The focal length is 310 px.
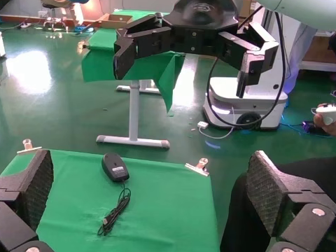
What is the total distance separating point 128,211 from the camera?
0.785m

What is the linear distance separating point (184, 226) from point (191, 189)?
0.478ft

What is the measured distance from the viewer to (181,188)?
0.897 meters

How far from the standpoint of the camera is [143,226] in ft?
2.455

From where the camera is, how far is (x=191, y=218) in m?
0.799

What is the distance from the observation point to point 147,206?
81.5 centimetres

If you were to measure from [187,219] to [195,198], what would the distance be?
0.090 metres

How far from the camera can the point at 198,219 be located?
2.624 ft

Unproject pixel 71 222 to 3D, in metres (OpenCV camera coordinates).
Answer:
(-0.241, 0.242, 0.723)

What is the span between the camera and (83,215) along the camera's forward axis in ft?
2.461

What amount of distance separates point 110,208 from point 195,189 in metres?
0.262

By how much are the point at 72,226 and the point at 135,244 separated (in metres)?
0.162

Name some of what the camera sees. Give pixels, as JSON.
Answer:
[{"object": "mouse", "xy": [114, 168]}]

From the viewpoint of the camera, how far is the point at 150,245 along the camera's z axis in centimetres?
70.3

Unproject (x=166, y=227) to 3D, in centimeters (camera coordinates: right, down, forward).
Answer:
(-0.4, 25.7, 75.7)
